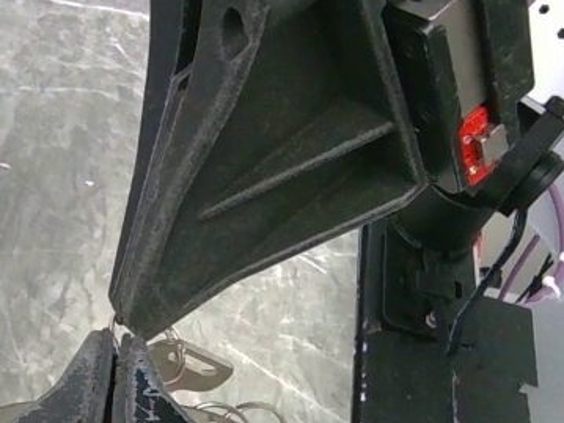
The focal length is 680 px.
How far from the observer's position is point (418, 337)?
1.617 feet

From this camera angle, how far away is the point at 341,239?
1.768ft

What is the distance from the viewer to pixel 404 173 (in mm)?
169

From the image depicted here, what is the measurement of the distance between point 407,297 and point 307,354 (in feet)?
0.29

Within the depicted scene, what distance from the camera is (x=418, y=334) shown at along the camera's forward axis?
0.49 metres

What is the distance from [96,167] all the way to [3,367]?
7.25 inches

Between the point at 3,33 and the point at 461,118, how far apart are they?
1.788 feet

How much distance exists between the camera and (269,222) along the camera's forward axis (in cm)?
17.1

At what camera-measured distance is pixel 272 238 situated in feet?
0.57

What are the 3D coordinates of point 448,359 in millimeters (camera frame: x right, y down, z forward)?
(112, 102, 489)

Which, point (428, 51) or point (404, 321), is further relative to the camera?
point (404, 321)

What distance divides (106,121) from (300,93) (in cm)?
43.0

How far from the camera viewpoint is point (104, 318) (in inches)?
17.21

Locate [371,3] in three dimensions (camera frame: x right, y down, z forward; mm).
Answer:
(16, -38, 133)

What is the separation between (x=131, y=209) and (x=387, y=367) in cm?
34.4

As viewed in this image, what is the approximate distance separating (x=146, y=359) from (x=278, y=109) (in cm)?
6.4

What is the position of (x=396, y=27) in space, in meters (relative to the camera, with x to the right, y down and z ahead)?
(0.021, -0.034, 0.138)

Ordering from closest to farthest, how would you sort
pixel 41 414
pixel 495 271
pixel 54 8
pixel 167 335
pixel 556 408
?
1. pixel 41 414
2. pixel 167 335
3. pixel 556 408
4. pixel 495 271
5. pixel 54 8

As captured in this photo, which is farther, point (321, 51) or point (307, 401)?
point (307, 401)

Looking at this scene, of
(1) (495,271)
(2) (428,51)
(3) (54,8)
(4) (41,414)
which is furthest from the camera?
(3) (54,8)

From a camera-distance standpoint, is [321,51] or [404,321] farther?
[404,321]

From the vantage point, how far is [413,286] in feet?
1.67

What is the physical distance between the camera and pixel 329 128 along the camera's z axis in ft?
0.52
